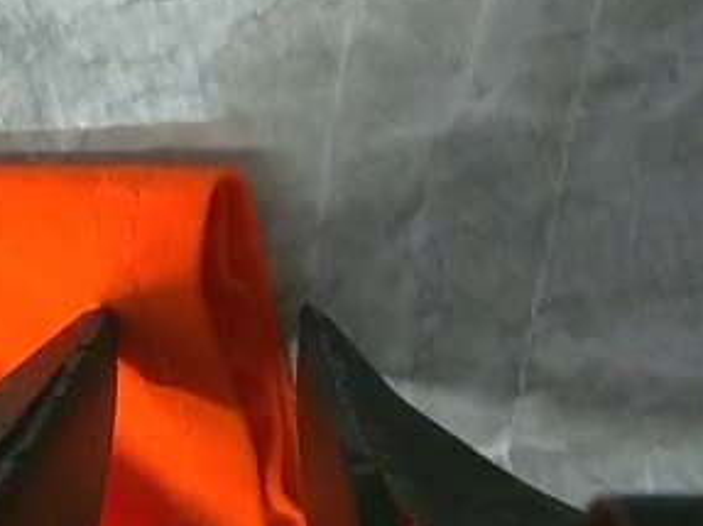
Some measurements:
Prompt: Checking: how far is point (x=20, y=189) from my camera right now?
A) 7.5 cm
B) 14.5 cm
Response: B

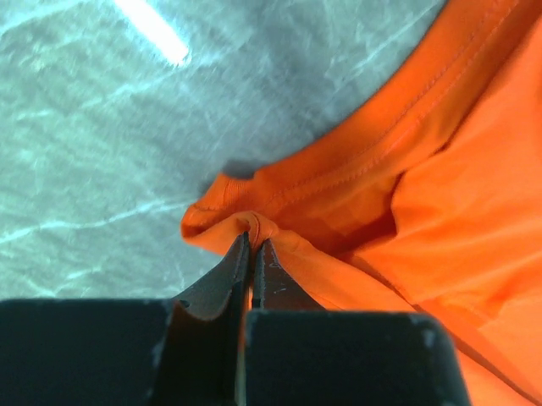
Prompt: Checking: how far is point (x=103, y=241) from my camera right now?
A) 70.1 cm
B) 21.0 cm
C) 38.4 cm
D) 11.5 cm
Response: B

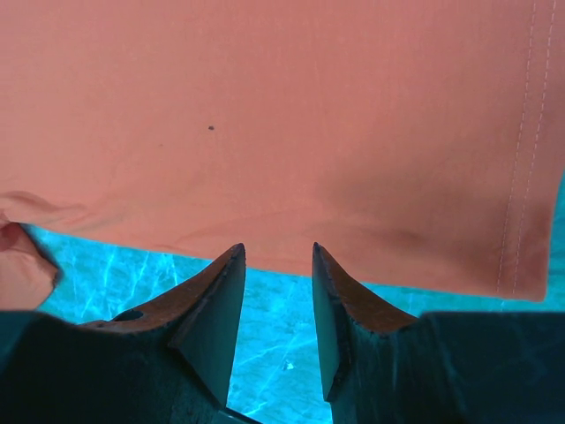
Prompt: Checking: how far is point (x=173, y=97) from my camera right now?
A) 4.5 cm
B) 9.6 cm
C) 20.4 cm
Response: C

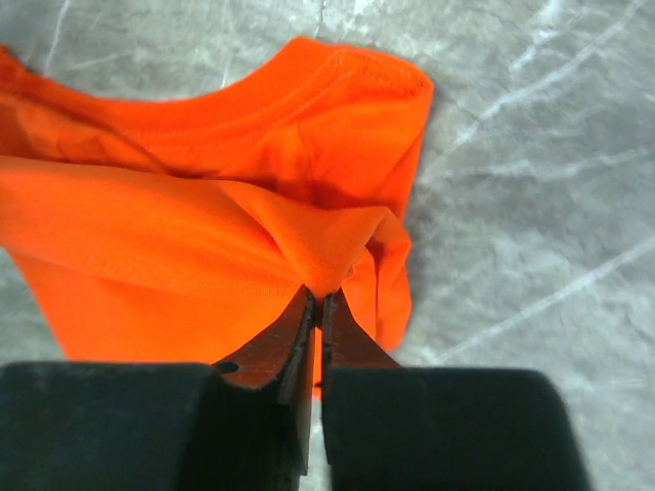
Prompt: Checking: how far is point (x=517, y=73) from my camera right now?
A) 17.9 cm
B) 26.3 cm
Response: A

